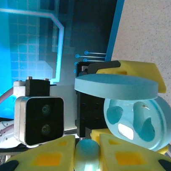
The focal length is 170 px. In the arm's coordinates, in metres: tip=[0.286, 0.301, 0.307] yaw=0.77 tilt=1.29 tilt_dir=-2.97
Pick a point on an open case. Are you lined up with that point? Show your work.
Open case: pixel (139, 123)
Where the gripper would land if lowered straight down: (143, 136)
Offset right in the image ≈ -0.005 m
Offset up in the image ≈ 0.008 m
Image right, in the arm's axes = (cos(yaw), sin(yaw)) = (cos(0.77), sin(0.77)) = (0.718, 0.696)
Image up, in the arm's axes = (-sin(yaw), cos(yaw)) = (-0.696, 0.718)
Move = offset right · image right + offset up · image up = -0.005 · (0.718, 0.696) + 0.008 · (-0.696, 0.718) = (-0.009, 0.002) m
New position = tip + move = (0.286, 0.301) + (-0.009, 0.002) = (0.277, 0.303) m
Length of the move = √((-0.009)² + 0.002²) = 0.009 m
Lined up (within 0.02 m)? 0.009 < 0.02, so yes
